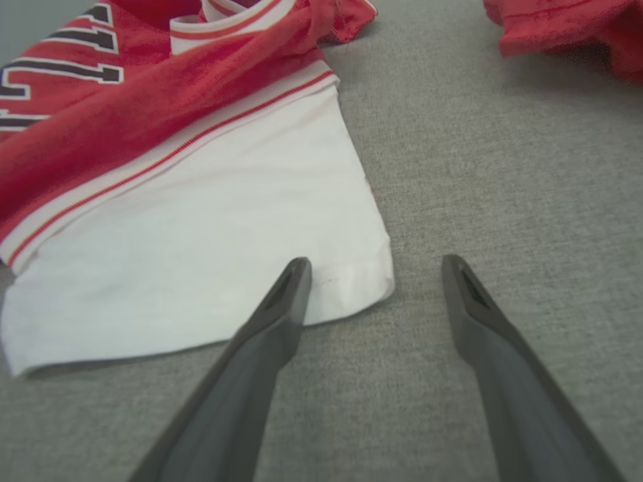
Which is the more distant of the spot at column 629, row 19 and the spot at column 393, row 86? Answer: the spot at column 393, row 86
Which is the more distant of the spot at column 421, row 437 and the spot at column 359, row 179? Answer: the spot at column 359, row 179
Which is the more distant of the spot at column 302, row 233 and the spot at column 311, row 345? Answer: the spot at column 302, row 233
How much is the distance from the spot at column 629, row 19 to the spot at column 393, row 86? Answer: ~9.7 centimetres
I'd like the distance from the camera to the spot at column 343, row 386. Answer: ~9.2 centimetres
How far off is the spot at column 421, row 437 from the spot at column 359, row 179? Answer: ~8.9 centimetres
